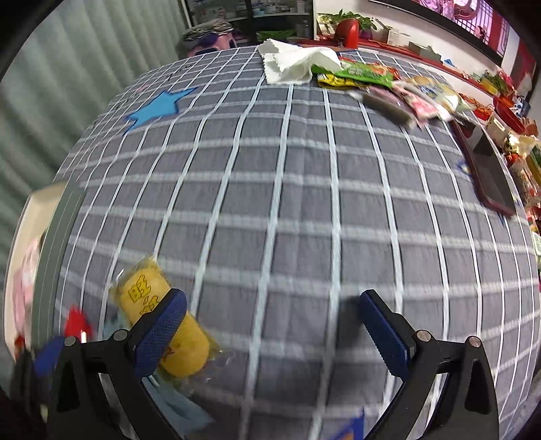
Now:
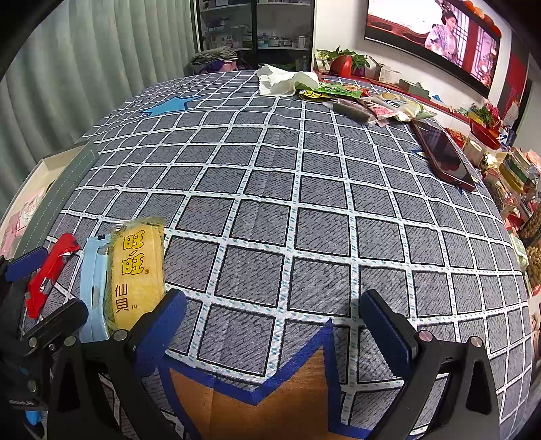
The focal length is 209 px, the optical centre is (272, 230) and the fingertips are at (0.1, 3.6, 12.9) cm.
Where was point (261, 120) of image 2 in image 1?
[276, 131]
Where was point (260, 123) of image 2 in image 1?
[276, 136]
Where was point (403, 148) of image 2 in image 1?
[449, 162]
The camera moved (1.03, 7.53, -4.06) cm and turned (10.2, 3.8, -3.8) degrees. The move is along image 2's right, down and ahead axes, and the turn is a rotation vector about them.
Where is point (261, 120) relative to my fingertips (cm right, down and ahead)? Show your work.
In image 1: (276, 131)
Lens distortion: too large to triangulate
Depth by eye ≈ 23.1 cm
Right of the camera ≈ -1.4 cm
Down from the camera ≈ -13.6 cm
From the fingertips = (right, down, depth) - fingertips = (-1.4, -13.6, 23.1) - (0.1, 3.6, 12.9) = (-1.5, -17.2, 10.2) cm
Is that point where the fingertips would close? no
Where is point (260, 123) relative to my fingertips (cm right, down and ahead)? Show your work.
In image 1: (276, 136)
Lens distortion: too large to triangulate
Depth by eye ≈ 22.5 cm
Right of the camera ≈ -1.4 cm
Down from the camera ≈ -12.8 cm
From the fingertips = (right, down, depth) - fingertips = (-1.4, -12.8, 22.5) - (0.1, 3.6, 12.9) = (-1.5, -16.4, 9.6) cm
Is that point where the fingertips would close? no
